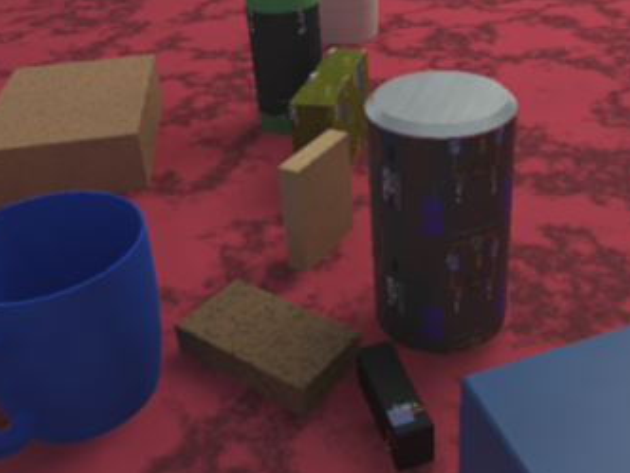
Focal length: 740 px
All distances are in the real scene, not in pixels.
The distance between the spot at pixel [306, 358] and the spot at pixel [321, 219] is 4.0 inches.
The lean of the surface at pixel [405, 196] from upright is 0 deg.
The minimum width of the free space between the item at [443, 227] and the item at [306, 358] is 0.6 inches.
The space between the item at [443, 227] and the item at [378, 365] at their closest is 0.6 inches.
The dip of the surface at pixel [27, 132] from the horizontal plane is 0 deg.
